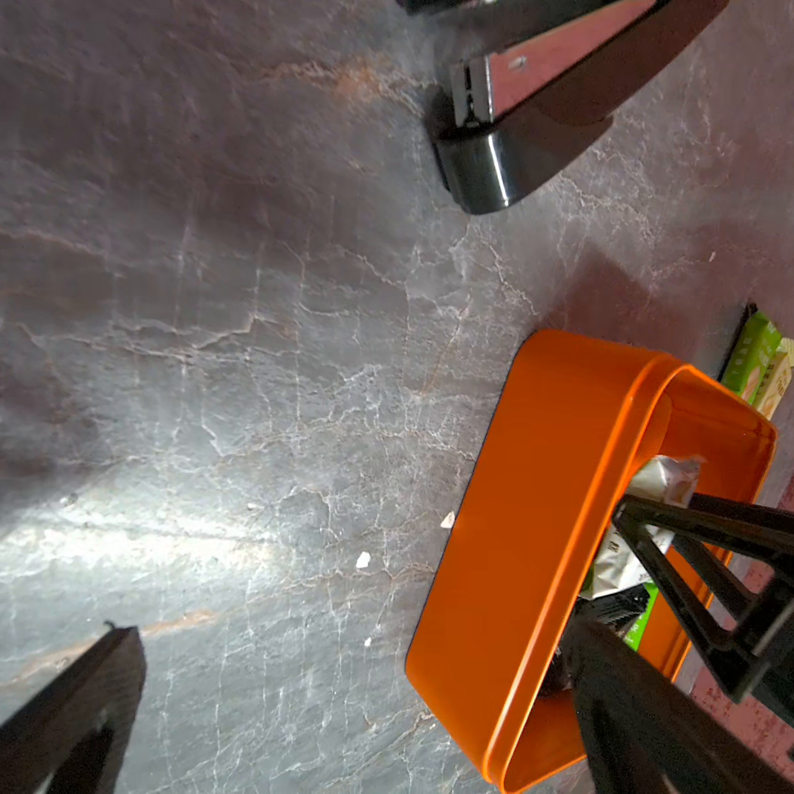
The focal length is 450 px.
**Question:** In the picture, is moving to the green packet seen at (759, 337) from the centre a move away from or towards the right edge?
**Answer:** towards

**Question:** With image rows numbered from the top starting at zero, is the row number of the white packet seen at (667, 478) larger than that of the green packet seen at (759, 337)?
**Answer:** yes

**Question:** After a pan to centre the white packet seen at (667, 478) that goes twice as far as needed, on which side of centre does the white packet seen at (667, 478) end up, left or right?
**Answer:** left

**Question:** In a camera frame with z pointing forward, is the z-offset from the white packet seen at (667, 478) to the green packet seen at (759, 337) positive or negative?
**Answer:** positive

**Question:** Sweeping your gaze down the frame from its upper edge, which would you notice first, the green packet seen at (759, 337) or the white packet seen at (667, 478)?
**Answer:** the green packet

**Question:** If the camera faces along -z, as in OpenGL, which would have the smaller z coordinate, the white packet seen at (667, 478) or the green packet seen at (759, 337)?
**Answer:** the green packet

